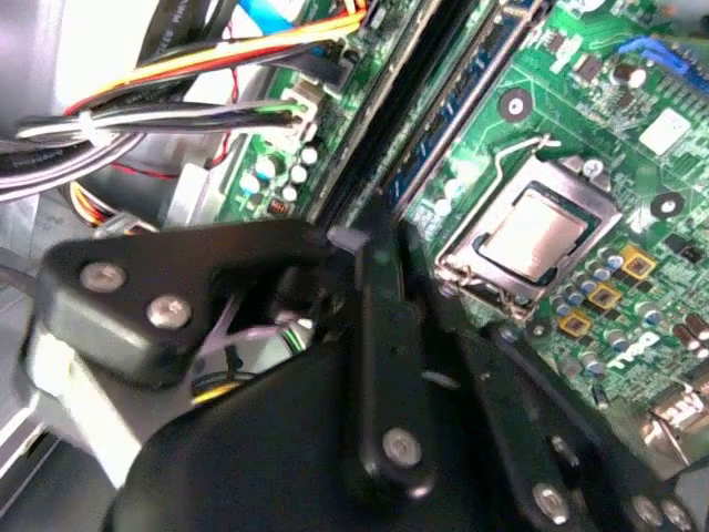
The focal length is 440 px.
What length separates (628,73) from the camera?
0.140 m

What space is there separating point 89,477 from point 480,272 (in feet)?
0.676

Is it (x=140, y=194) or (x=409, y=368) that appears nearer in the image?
(x=409, y=368)

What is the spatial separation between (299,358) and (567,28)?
0.454 feet

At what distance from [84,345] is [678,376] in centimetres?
25.4

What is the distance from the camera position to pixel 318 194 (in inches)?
6.64

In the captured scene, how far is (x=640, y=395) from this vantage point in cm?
22.5

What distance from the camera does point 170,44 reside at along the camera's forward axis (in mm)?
112

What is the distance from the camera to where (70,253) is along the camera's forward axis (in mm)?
80

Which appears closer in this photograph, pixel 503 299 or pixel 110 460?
pixel 110 460

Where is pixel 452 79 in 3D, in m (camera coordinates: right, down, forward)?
(0.035, -0.064, 0.153)

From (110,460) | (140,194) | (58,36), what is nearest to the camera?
(110,460)

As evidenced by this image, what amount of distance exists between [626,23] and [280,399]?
15.8 cm

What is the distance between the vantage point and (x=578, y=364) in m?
0.216

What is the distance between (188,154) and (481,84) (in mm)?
125

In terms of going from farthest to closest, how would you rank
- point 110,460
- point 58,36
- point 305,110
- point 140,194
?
point 140,194
point 58,36
point 305,110
point 110,460

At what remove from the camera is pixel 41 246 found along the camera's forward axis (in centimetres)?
16.6

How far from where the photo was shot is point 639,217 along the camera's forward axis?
0.174 metres

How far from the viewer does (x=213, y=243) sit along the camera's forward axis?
0.325 ft

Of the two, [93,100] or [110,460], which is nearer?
[110,460]

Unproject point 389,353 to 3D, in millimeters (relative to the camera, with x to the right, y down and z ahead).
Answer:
(7, 17, 84)

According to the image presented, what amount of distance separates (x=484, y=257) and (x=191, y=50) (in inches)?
5.23

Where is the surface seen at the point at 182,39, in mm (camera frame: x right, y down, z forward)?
(-44, -57, 111)
